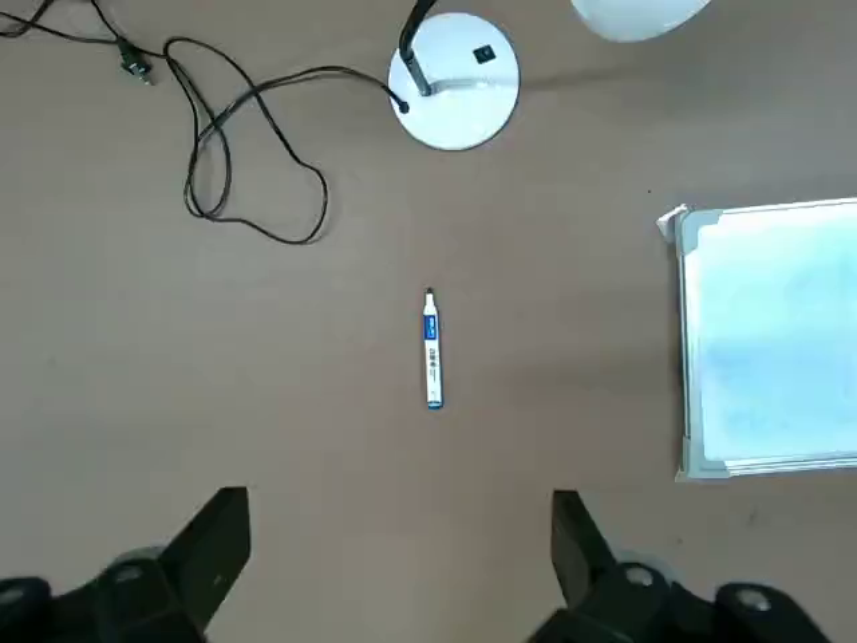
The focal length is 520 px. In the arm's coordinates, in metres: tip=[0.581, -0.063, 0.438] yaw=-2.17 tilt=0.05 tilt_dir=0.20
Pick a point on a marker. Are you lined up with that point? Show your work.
Marker: pixel (433, 352)
Spot straight below the gripper: (444, 338)
Error right in the picture ~ -0.012 m
Error up in the picture ~ -0.016 m
Picture right, in the arm's axes = (cos(yaw), sin(yaw)) = (cos(-2.17), sin(-2.17)) = (-0.564, -0.826)
Picture up, in the arm's axes = (-sin(yaw), cos(yaw)) = (0.826, -0.564)
Move = error right * picture right + error up * picture up = -0.012 * (-0.564, -0.826) + (-0.016) * (0.826, -0.564) = (-0.006, 0.019) m
Goal = tip + move = (0.581, -0.063) + (-0.006, 0.019) = (0.575, -0.044) m
Length of the move = sqrt((-0.006)**2 + 0.019**2) = 0.01992 m
Lined up (within 0.02 m)? 0.01992 < 0.02, so yes
